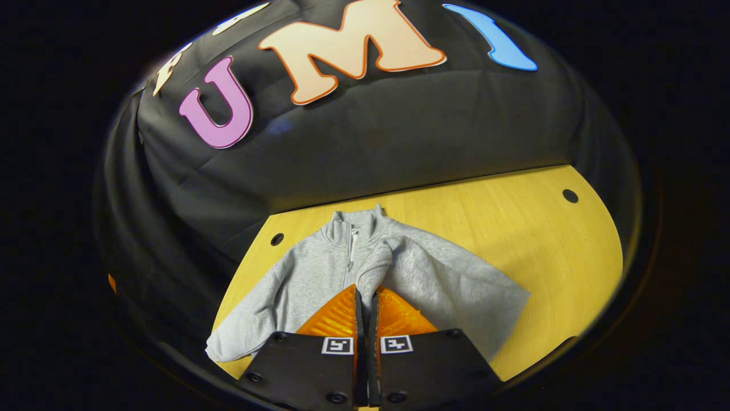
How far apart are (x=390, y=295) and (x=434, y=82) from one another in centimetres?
43.1

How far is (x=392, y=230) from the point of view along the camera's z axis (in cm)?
37.8

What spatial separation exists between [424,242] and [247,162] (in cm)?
55.0

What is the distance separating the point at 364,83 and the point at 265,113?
0.855 feet

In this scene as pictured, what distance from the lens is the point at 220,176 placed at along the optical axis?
0.497 meters

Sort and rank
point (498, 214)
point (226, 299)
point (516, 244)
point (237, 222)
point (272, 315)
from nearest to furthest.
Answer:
1. point (516, 244)
2. point (272, 315)
3. point (498, 214)
4. point (226, 299)
5. point (237, 222)

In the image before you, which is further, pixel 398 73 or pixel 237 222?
pixel 237 222

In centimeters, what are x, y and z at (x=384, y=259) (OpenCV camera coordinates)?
(1.5, 4.7, 14.9)

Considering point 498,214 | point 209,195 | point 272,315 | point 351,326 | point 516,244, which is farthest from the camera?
point 209,195

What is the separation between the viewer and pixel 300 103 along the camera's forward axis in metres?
0.340

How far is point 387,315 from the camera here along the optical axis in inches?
3.69

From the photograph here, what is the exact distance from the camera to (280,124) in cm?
38.1

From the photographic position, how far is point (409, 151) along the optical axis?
1.344 ft

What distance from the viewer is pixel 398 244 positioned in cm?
17.2

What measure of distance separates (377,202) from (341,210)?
0.359ft

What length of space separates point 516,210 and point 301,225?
23.29 inches

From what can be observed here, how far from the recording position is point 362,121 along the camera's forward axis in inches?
14.59

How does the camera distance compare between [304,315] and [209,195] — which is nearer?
[304,315]

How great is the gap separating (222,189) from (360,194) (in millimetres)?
534

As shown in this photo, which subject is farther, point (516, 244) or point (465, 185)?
point (465, 185)

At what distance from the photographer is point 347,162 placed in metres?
0.454

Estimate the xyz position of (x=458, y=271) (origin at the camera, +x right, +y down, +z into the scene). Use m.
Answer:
(0.147, 0.110, 0.251)

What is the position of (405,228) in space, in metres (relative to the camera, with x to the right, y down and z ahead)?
(0.080, 0.042, 0.368)
